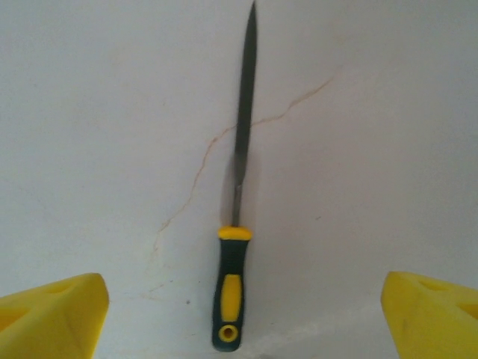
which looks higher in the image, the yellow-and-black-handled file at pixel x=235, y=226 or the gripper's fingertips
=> The yellow-and-black-handled file at pixel x=235, y=226 is higher in the image.
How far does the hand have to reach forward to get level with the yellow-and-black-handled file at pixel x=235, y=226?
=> That'd be 57 mm.
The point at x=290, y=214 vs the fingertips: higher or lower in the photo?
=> The point at x=290, y=214 is higher in the photo.
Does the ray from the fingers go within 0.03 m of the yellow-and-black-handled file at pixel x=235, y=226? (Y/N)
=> Y
